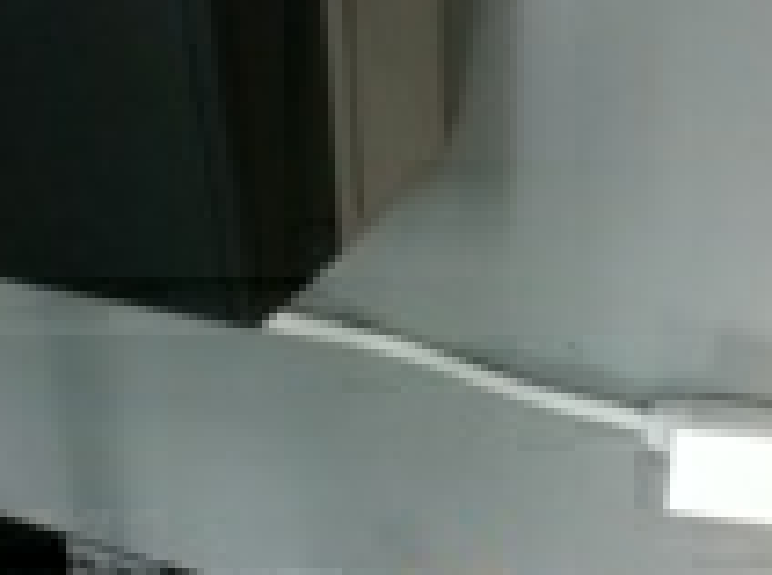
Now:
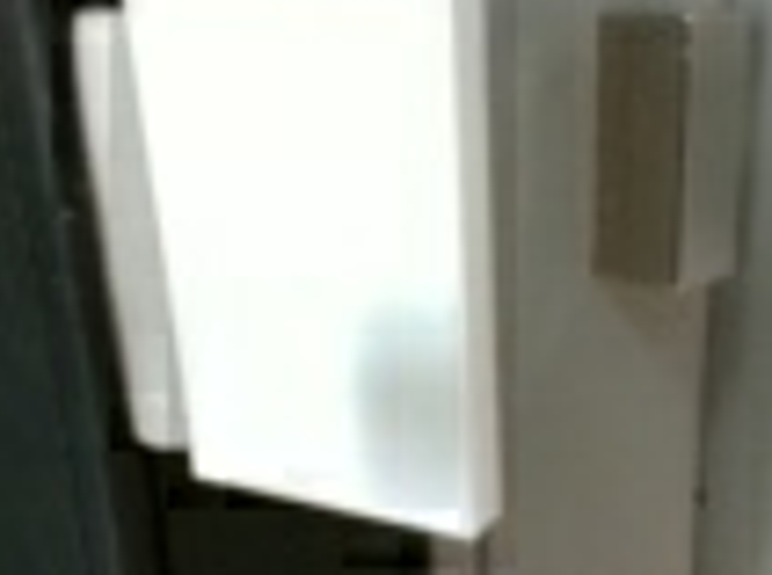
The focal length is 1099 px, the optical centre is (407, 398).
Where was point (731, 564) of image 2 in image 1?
[464, 4]
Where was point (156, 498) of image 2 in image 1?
out of view
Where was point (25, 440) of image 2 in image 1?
out of view
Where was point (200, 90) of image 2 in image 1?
out of view
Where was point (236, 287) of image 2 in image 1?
out of view
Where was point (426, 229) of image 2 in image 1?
out of view
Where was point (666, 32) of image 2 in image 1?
out of view
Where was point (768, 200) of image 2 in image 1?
out of view
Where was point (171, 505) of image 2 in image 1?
out of view
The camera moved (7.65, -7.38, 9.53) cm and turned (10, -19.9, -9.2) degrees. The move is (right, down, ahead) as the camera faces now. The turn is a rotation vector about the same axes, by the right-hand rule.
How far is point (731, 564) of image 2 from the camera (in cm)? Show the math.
Same point in image 1: (464, 4)
Lens distortion: small
With the camera's turn undone = (464, 4) rotated by (-10, 19.9, 9.2) degrees = (909, 232)
Parallax in y = 232 - 564 = -332 px
Pixels from centre = 232 - 398 = -166 px
Depth = (focal length * move down - pixels from centre * move ahead) / parallax = (1099 * (-7.38) - (-166) * 9.53) / (-332) = (-8110.62 - (-1581.98)) / (-332) = -6528.64 / (-332) = 19.7 cm
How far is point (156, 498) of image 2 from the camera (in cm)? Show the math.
Same point in image 1: out of view, so can't triangulate
Depth: about 11.6 cm
